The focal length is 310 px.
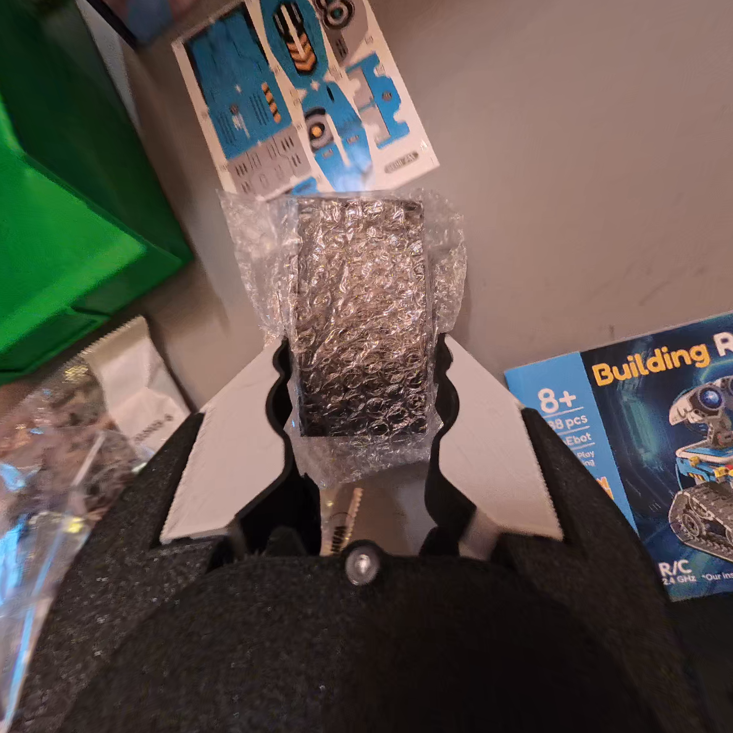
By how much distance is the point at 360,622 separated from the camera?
0.148 feet

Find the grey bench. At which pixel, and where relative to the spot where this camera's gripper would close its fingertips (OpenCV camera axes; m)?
[575, 198], offset (0.113, -0.077, 0.014)

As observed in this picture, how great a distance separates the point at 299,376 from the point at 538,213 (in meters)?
0.158

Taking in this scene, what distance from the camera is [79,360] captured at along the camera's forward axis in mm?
212

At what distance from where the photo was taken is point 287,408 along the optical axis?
4.21 inches

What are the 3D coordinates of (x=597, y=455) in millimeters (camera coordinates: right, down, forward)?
(118, 46, 158)

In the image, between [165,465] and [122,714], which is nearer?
[122,714]

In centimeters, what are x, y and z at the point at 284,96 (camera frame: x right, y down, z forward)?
(-5.4, -17.6, 20.1)

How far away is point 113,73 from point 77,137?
13.9 centimetres

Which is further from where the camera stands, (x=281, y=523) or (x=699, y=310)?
(x=699, y=310)

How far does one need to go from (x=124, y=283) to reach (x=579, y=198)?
25.7cm

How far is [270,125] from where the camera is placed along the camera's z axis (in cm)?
20.2

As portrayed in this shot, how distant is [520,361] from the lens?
171 mm

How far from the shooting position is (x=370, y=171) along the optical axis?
0.189 meters

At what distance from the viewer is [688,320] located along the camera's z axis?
0.511 feet

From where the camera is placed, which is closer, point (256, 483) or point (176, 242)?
point (256, 483)

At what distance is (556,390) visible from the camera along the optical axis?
0.162 m

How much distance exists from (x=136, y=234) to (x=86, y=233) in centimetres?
12.2
